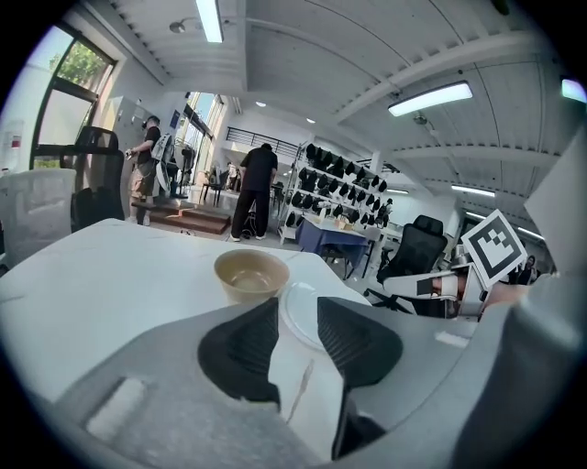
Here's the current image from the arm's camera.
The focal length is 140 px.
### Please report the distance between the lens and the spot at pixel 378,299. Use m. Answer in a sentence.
Measured from the camera, the spot at pixel 378,299 is 1.43 m away.

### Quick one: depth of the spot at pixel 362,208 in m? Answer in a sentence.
Relative to the camera, the spot at pixel 362,208 sits at a depth of 2.84 m.

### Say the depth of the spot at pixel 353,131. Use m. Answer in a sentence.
The camera's distance to the spot at pixel 353,131 comes out to 2.73 m.

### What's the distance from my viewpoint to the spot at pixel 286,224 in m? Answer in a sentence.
In camera coordinates, the spot at pixel 286,224 has a depth of 2.43 m.

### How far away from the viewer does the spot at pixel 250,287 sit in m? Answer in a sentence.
Seen from the camera, the spot at pixel 250,287 lies at a depth of 0.22 m.

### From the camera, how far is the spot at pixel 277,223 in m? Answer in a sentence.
Seen from the camera, the spot at pixel 277,223 lies at a depth of 3.23 m.

